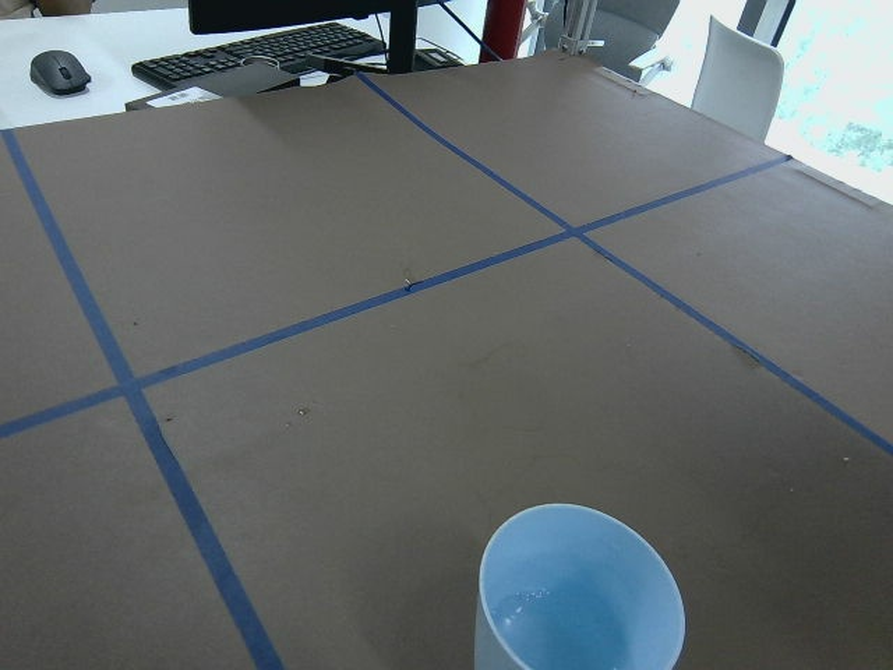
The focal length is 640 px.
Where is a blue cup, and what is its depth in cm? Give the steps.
Pixel: (578, 593)
Endpoints: (479, 586), (677, 586)
Apparent size = 677 - 479 = 198 px
Actual size: about 8.1 cm
Depth = focal length * actual size / apparent size = 640 * 8.1 / 198 = 26.2 cm
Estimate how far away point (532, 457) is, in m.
0.394
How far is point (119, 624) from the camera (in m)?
0.290
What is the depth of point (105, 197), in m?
0.555
